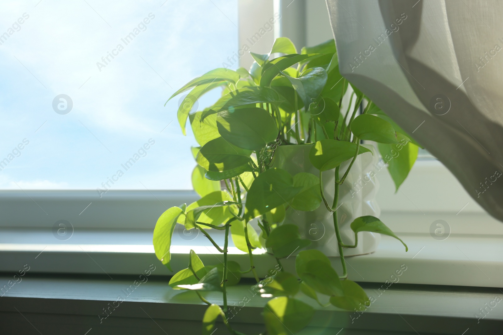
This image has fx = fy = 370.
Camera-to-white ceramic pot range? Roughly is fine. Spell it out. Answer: forty-seven centimetres
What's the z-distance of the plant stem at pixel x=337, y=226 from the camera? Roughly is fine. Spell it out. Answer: forty-three centimetres
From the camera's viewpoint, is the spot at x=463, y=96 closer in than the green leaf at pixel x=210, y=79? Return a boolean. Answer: true
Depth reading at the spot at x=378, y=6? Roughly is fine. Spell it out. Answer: thirty-nine centimetres
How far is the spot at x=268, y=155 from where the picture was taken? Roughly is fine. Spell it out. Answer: forty-five centimetres
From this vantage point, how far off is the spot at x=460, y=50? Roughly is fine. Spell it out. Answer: thirty-nine centimetres
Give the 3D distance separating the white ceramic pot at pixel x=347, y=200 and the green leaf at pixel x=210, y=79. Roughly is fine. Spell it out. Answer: twenty-three centimetres
